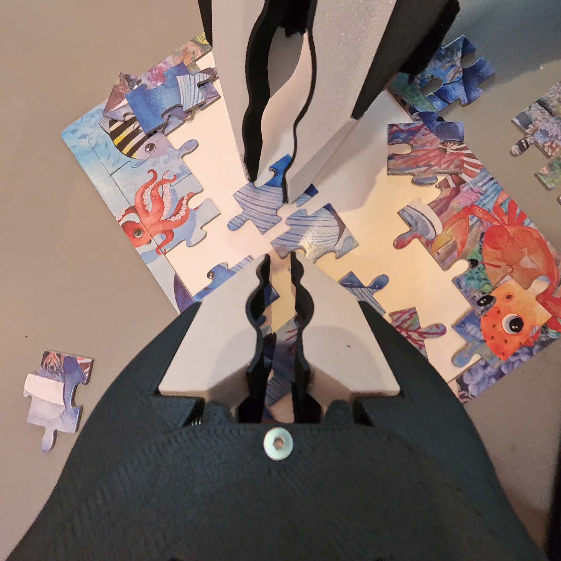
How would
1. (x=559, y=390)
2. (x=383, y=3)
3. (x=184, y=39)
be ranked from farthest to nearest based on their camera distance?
(x=184, y=39) > (x=559, y=390) > (x=383, y=3)

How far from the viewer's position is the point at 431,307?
0.486 feet

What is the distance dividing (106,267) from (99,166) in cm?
7.2

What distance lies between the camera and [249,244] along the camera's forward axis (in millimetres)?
157

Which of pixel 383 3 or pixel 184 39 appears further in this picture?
pixel 184 39

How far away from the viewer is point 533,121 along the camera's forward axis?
0.153 metres

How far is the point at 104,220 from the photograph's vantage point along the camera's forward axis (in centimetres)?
16.2

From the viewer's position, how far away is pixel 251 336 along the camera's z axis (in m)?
0.079

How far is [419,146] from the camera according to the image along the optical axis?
155mm

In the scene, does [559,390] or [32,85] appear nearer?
[559,390]

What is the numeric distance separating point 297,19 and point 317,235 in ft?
0.333

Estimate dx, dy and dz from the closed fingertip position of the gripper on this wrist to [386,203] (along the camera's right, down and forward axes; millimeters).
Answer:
(69, -35, 3)

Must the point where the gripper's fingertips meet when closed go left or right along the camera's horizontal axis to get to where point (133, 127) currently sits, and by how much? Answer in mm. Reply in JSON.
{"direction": "left", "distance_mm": 104}

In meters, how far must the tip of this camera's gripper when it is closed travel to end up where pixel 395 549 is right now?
0.130

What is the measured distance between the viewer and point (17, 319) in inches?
6.29

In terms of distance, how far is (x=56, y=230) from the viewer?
0.535 ft

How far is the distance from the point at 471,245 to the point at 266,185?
0.137 m

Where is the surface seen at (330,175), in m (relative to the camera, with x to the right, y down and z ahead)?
(0.033, -0.070, 0.157)

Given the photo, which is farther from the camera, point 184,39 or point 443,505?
point 184,39

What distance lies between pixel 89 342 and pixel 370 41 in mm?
212

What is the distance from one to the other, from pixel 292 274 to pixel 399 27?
9.6cm

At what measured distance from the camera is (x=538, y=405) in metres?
0.140

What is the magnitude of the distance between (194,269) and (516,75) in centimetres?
24.9

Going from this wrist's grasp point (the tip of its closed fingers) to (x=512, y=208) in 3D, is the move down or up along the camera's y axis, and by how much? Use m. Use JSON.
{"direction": "up", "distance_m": 0.030}

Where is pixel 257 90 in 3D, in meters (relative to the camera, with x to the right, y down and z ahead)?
(-0.011, -0.089, 0.110)

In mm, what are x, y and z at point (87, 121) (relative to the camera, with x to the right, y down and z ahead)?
(-138, -113, 168)

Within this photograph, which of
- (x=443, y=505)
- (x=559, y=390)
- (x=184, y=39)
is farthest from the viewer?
(x=184, y=39)
